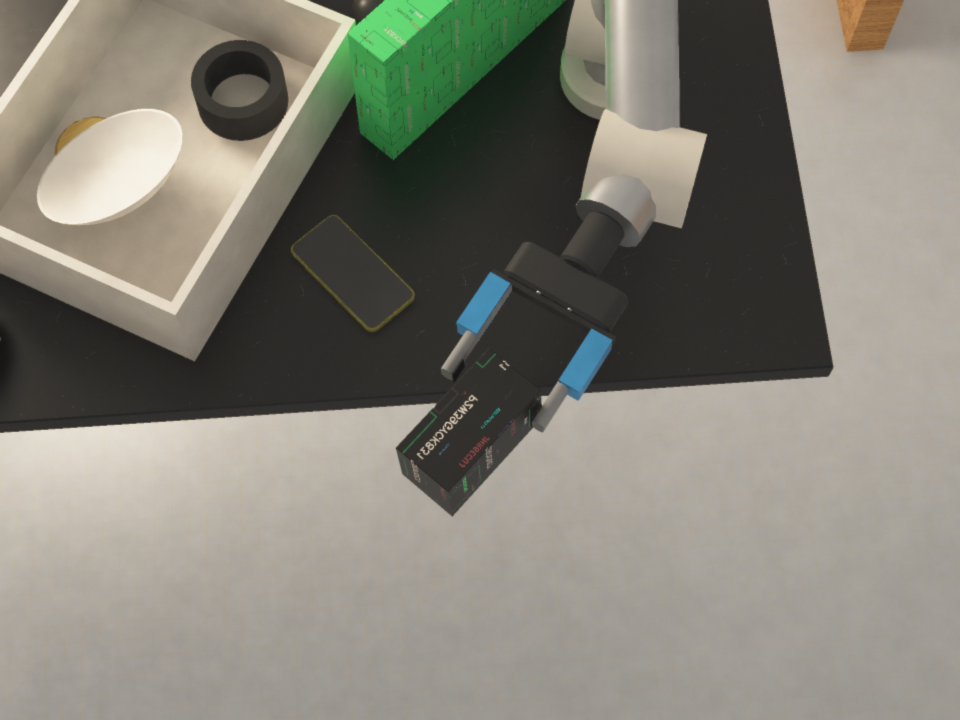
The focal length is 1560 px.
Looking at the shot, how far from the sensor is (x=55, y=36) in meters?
1.722

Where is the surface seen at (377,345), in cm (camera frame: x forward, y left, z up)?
(170.6, 11.2, 1.6)

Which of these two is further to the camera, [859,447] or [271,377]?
[859,447]

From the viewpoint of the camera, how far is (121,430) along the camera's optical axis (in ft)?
8.400

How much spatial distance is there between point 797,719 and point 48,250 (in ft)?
4.512

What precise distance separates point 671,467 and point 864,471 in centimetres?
31.4

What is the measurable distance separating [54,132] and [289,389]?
0.430 meters

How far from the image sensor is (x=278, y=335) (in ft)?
5.612

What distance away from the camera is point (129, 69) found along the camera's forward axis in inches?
72.50

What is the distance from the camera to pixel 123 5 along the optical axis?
184.0 centimetres

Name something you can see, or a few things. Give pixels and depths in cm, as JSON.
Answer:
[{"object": "bowl", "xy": [110, 168], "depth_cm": 174.2}, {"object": "phone", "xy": [352, 273], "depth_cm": 173.1}]

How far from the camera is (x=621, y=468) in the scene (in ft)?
8.325

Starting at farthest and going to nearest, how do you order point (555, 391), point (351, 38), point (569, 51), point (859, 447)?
point (859, 447)
point (569, 51)
point (351, 38)
point (555, 391)

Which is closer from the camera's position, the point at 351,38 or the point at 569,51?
the point at 351,38

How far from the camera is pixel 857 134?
278.7 centimetres

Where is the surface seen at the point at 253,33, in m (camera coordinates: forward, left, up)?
(1.837, 0.267, 0.385)

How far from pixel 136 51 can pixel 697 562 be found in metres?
1.197

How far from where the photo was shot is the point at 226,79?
72.31 inches
